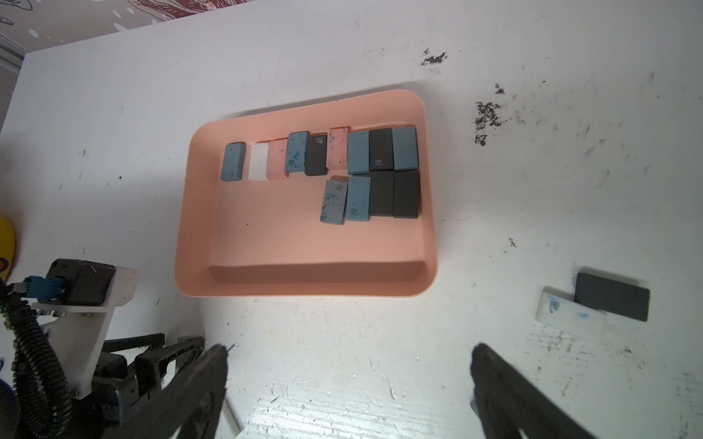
> Which way should the black eraser at pixel column 618, row 297 slide to get closer to the centre of the photo, left or right?
Left
> Which side of centre would the white eraser at pixel column 562, row 314 appear on in a copy of this photo wrongly mirrored left-to-right once, left or right?
Left
> Say someone nudges the black eraser at pixel column 618, row 297 straight toward the middle of the picture. Would it slide right or left?
Left
> Would the white eraser at pixel column 562, row 314 mostly fit inside a crop of the image's right half?
Yes
